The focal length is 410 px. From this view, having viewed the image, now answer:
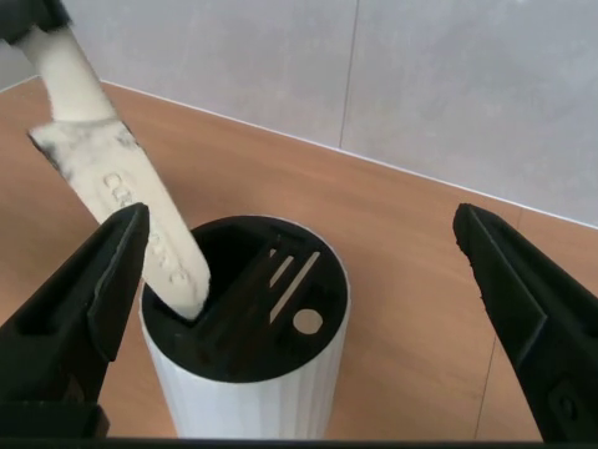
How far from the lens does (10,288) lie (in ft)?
1.64

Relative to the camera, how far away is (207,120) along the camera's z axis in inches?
31.90

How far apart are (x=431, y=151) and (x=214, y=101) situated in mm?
413

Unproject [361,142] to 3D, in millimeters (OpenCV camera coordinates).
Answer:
(102, -136, 683)

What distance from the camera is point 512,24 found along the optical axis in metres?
0.48

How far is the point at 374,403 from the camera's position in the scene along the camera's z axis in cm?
40.5

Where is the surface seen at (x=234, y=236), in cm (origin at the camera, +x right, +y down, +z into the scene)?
(-5.1, 0.9, 31.7)

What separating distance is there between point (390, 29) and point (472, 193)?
0.27 metres

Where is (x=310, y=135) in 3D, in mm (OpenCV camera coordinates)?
(19, -158, 724)

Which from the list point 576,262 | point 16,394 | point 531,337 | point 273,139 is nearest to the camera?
point 16,394

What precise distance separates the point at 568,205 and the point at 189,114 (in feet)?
2.21

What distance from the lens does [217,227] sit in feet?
1.03

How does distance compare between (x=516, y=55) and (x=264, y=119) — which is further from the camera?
(x=264, y=119)

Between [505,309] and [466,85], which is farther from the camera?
[466,85]

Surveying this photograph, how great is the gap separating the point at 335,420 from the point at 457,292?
0.22 m

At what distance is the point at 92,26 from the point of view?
816 millimetres

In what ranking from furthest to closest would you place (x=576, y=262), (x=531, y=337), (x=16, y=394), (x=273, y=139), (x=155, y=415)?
1. (x=273, y=139)
2. (x=576, y=262)
3. (x=155, y=415)
4. (x=531, y=337)
5. (x=16, y=394)

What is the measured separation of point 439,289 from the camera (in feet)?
1.68

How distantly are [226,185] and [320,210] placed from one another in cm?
16.4

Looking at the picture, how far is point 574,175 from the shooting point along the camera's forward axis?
556 mm

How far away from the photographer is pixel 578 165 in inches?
21.48

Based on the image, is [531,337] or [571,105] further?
[571,105]

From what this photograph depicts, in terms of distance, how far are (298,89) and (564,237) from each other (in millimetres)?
450
